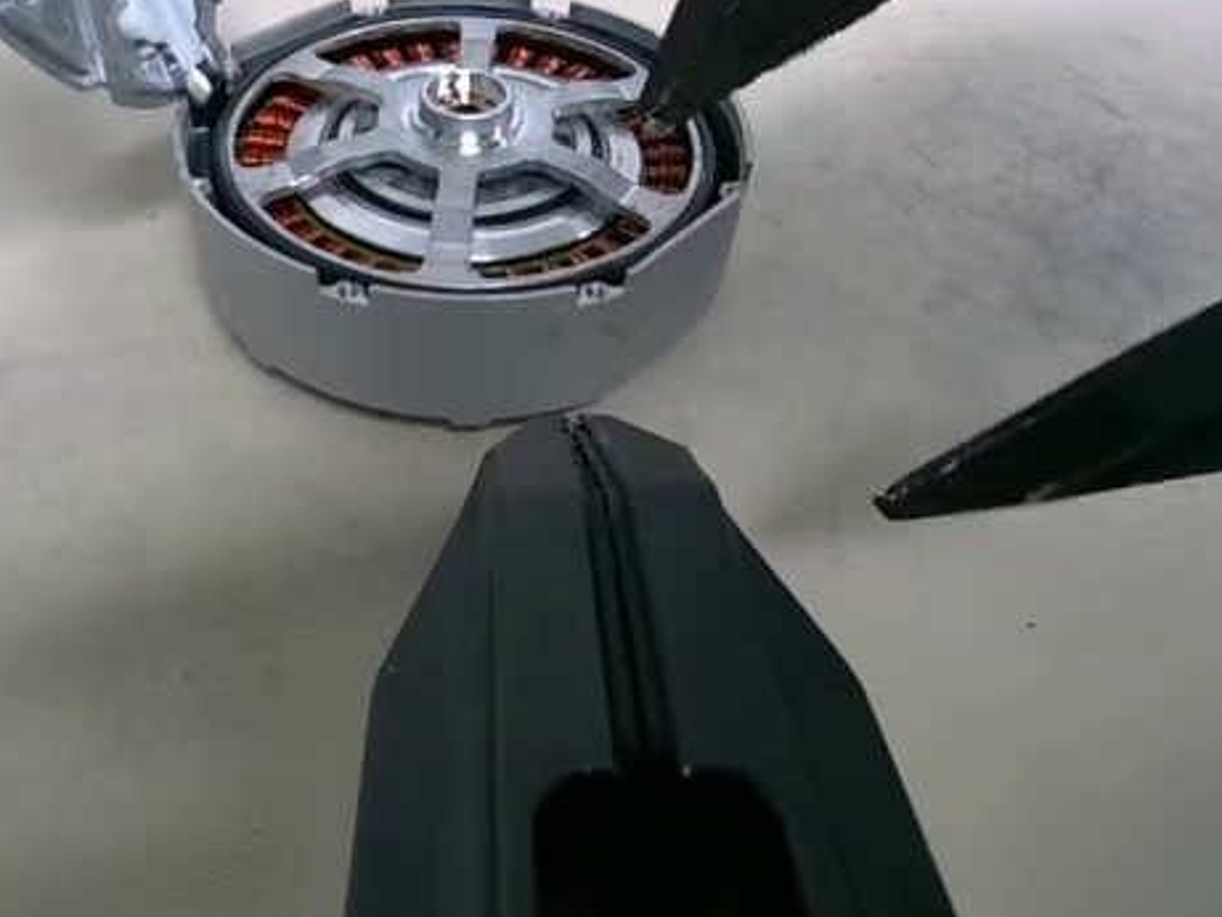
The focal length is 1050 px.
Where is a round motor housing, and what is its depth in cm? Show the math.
Position in the image: (451, 231)
Edge pixels: (203, 256), (746, 147)
Span in the image = sqrt((746 - 203)^2 + (256 - 147)^2) = 554 px
True span ≈ 8.9 cm
Distance from the camera = focal length * true span / span in the image = 1050 * 8.9 / 554 = 16.9 cm
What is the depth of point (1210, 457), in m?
0.094
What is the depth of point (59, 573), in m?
0.143
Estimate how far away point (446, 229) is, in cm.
15.5
